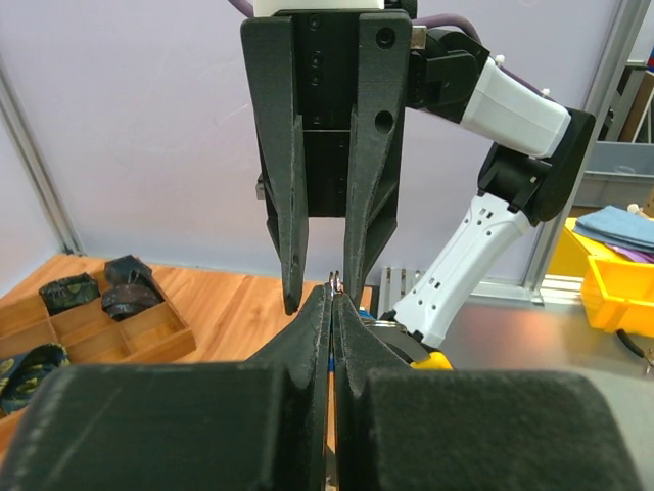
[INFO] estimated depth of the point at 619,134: 2.672 meters
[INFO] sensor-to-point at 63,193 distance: 0.855 meters
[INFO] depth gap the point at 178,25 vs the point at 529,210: 0.190 meters
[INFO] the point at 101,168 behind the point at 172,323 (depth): 0.123 meters
